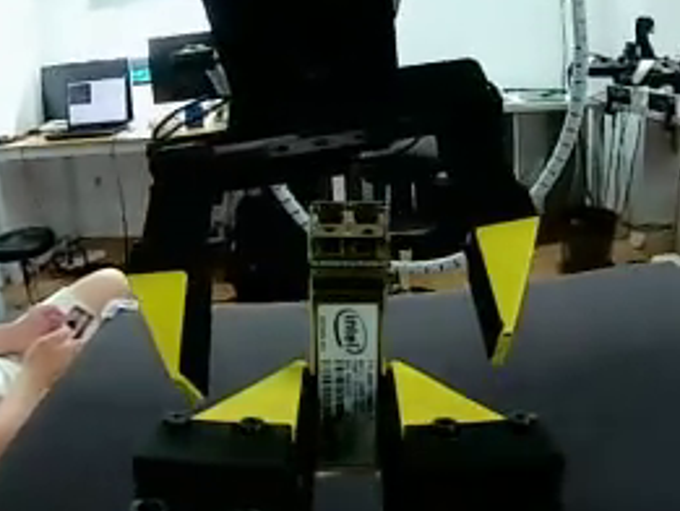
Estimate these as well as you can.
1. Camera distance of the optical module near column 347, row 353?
The camera is 11.0 cm from the optical module near column 347, row 353.
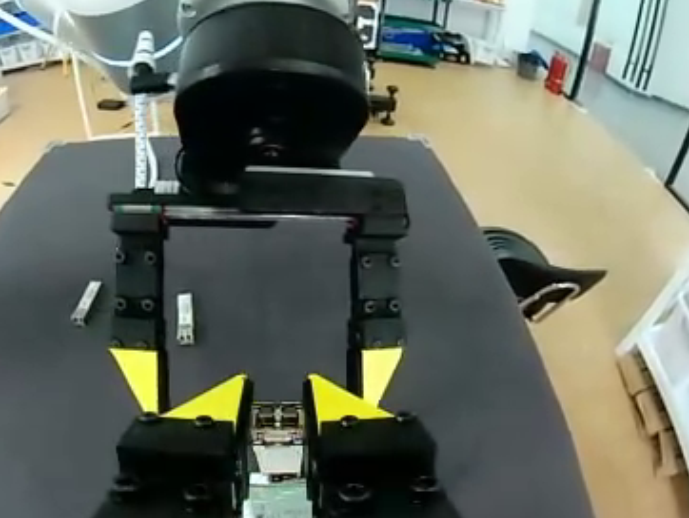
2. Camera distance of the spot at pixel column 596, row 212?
The camera is 202.2 cm from the spot at pixel column 596, row 212.
